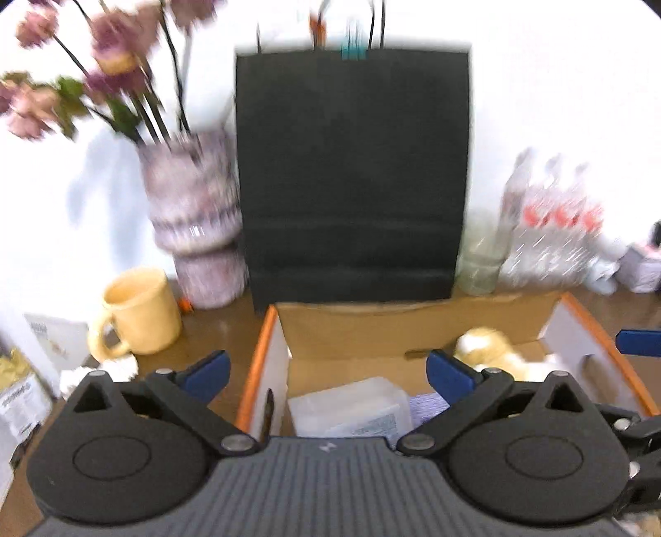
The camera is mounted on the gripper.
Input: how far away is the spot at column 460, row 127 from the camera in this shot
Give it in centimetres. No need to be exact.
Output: 28 cm
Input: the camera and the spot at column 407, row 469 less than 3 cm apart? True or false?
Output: false
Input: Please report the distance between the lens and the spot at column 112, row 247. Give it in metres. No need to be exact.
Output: 0.52 m
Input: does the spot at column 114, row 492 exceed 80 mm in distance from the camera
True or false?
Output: false
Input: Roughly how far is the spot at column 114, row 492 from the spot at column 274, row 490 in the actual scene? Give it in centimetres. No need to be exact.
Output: 3 cm
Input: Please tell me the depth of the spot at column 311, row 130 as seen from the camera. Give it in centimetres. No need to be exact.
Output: 30 cm
